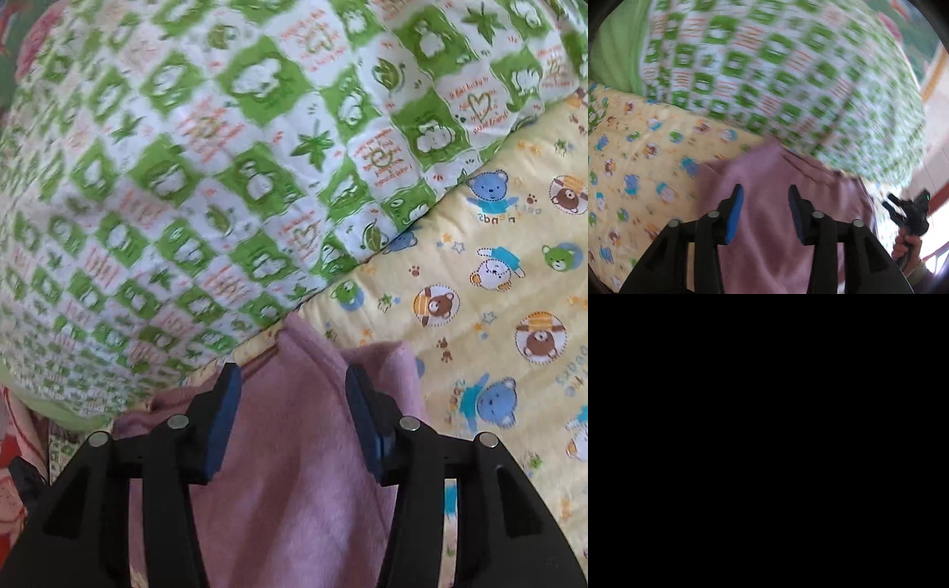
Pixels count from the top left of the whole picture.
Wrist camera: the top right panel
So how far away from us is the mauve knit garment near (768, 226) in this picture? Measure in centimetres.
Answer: about 19.0 centimetres
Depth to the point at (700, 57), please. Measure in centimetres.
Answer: about 16.9 centimetres
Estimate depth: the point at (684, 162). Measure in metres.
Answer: about 0.199 metres
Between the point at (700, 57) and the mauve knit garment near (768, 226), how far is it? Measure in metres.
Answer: about 0.289 metres
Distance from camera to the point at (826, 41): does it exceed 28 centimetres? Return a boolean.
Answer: false
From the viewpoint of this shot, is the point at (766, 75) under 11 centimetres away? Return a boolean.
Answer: false
